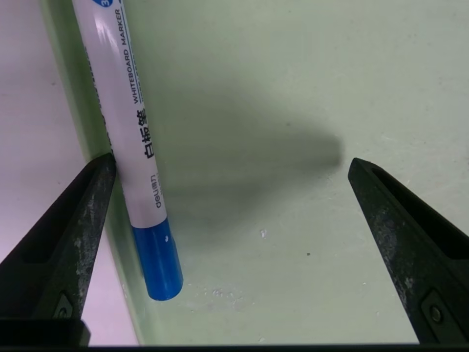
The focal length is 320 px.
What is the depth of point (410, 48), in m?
0.121
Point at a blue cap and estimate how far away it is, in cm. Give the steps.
Location: (156, 248)
Opposite edges: (141, 265), (178, 256)
Size in the image = sqrt((178 - 141)**2 + (265 - 256)**2) = 38 px
Actual size ~ 1.6 cm
Distance from the camera = focal length * actual size / size in the image = 320 * 1.6 / 38 = 13.5 cm
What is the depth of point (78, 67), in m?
0.124
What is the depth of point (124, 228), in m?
0.148
